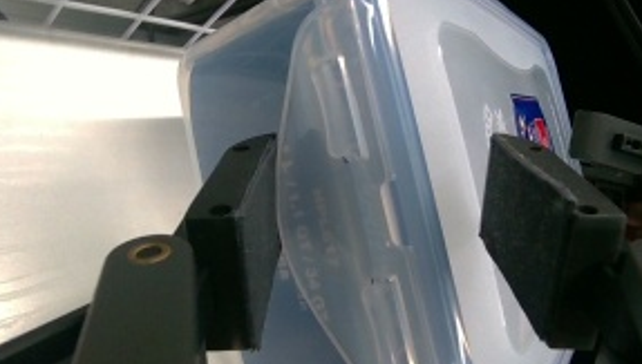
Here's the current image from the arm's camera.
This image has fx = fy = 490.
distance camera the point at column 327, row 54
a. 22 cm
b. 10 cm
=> b
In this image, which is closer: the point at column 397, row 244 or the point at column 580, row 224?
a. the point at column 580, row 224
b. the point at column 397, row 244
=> a
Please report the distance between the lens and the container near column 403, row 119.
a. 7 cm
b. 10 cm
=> b
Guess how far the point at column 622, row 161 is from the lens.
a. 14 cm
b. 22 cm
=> b
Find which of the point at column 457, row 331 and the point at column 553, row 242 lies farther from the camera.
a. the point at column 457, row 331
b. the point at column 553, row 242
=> a
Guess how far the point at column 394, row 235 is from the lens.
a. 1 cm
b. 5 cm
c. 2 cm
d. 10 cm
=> d
